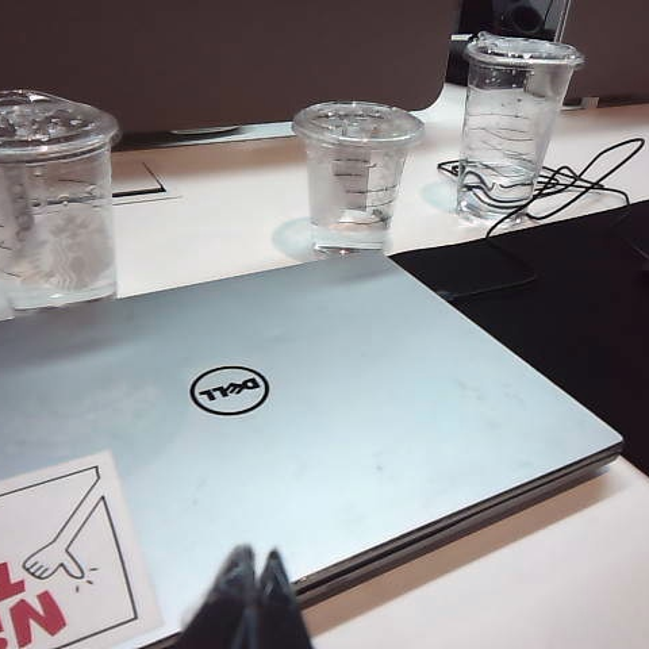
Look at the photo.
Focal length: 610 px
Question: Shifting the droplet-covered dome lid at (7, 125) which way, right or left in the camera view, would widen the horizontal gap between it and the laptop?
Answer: left

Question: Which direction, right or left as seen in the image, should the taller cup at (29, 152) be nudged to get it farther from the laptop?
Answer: left

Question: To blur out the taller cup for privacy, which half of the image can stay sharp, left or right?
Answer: right

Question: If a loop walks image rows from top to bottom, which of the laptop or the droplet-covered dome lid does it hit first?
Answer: the droplet-covered dome lid

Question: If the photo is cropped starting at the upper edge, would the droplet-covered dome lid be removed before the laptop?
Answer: yes

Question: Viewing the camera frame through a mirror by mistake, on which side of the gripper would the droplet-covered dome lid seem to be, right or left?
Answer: right

